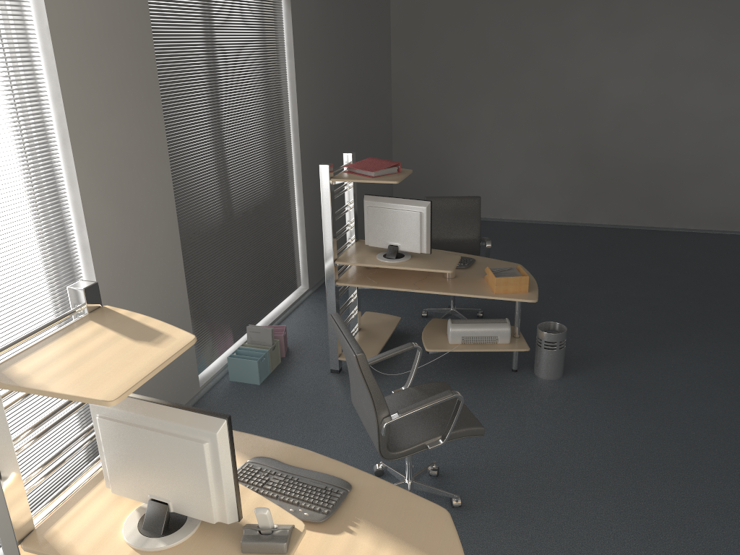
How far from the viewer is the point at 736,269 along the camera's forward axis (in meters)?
6.68

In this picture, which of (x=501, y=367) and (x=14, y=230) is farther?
(x=501, y=367)

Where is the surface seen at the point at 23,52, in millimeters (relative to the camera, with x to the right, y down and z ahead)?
(-1605, -1042, 2968)

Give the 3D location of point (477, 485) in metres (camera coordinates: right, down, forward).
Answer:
(0.60, 1.15, 3.56)

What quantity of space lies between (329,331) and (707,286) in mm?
3911

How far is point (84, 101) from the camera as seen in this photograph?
3.27 metres

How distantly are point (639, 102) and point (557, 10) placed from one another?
1.47m

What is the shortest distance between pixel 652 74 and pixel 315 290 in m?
4.75

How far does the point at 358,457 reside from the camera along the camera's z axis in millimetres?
3824

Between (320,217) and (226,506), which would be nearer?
(226,506)

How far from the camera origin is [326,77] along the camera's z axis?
633 cm

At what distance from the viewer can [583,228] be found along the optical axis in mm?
8228

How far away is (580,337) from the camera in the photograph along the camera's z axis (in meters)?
5.26

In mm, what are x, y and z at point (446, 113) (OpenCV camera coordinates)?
(1010, -2149, 8413)

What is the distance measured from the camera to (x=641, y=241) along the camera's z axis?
25.2 ft

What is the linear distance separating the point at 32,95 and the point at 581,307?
4648 millimetres

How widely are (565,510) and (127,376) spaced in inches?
98.3

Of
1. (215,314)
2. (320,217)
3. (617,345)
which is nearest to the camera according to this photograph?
(215,314)

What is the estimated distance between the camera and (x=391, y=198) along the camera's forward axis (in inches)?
175

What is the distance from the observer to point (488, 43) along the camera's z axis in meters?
7.97

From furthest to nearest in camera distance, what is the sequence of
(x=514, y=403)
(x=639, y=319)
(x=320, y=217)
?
(x=320, y=217)
(x=639, y=319)
(x=514, y=403)

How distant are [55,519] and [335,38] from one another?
547 centimetres
